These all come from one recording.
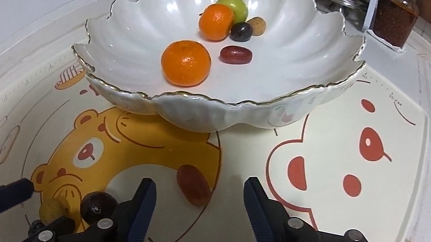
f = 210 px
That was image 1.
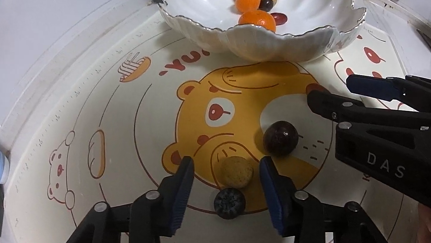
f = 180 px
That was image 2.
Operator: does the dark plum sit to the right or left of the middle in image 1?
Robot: Left
